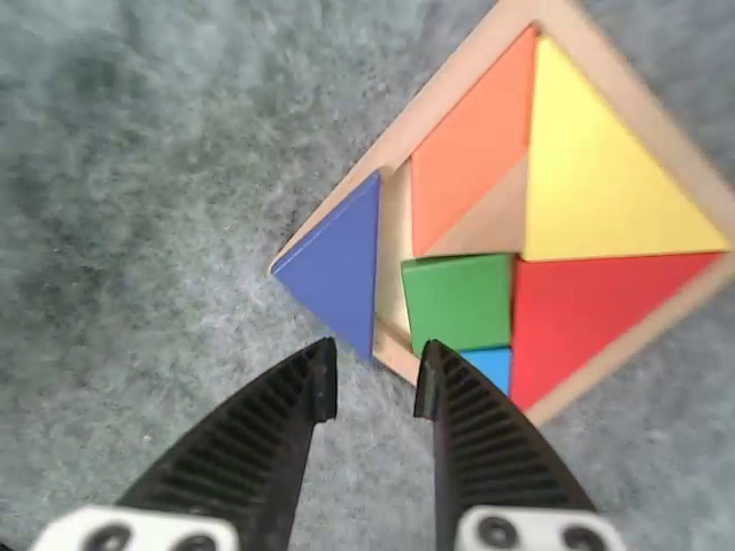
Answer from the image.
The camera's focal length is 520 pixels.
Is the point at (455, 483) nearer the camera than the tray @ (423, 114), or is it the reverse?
The point at (455, 483)
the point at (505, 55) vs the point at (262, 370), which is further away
The point at (262, 370)
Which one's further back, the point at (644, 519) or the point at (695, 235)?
The point at (644, 519)
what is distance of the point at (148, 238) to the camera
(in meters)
0.183 meters
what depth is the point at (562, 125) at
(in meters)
0.158 meters
